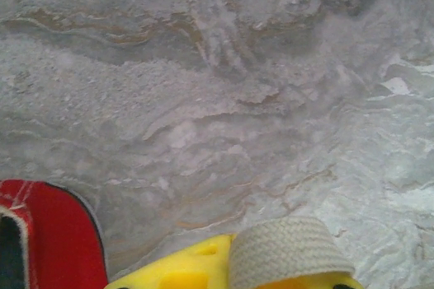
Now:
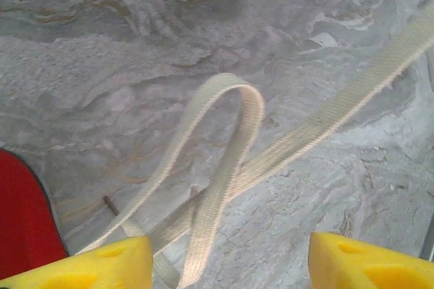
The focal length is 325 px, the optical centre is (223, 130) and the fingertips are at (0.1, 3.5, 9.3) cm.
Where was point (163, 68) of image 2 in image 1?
[228, 104]
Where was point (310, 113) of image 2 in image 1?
[371, 168]
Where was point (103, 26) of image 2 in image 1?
[173, 52]
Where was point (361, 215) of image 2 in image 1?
[408, 288]
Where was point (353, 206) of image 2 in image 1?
[401, 277]
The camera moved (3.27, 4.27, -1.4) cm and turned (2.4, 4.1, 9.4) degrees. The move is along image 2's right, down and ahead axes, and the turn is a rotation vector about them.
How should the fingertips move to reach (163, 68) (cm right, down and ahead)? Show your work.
Match in image 1: (228, 104)
Lens distortion: small
Without the rotation = (228, 104) rotated by (-2.4, -4.1, -9.4) degrees = (202, 119)
Shift in y = 119 - 68 = 51 px
Pixels from centre = 119 - 130 = -11 px
Depth = (focal length * move down - pixels from centre * move ahead) / shift = (325 * 4.27 - (-11) * (-1.4)) / 51 = (1387.75 - 15.4) / 51 = 1372.35 / 51 = 26.9 cm
Right of the camera = (x - centre x) * depth / focal length = (163 - 223) * 26.9 / 325 = -5.0 cm
Down from the camera = (y - centre y) * depth / focal length = (68 - 130) * 26.9 / 325 = -5.1 cm
From the fingertips = (right, down, depth) - fingertips = (-5.0, -5.1, 26.9) - (0.1, 3.5, 9.3) = (-5.1, -8.6, 17.6) cm
Is that point where the fingertips would close? no
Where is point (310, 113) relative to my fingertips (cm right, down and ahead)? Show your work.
Match in image 1: (371, 168)
Lens distortion: small
Without the rotation = (371, 168) rotated by (-2.4, -4.1, -9.4) degrees = (350, 158)
Shift in y = 158 - 113 = 45 px
Pixels from centre = 158 - 130 = 28 px
Depth = (focal length * move down - pixels from centre * move ahead) / shift = (325 * 4.27 - 28 * (-1.4)) / 45 = (1387.75 - (-39.2)) / 45 = 1426.95 / 45 = 31.7 cm
Right of the camera = (x - centre x) * depth / focal length = (310 - 223) * 31.7 / 325 = 8.5 cm
Down from the camera = (y - centre y) * depth / focal length = (113 - 130) * 31.7 / 325 = -1.7 cm
From the fingertips = (right, down, depth) - fingertips = (8.5, -1.7, 31.7) - (0.1, 3.5, 9.3) = (8.4, -5.2, 22.4) cm
Is that point where the fingertips would close? no
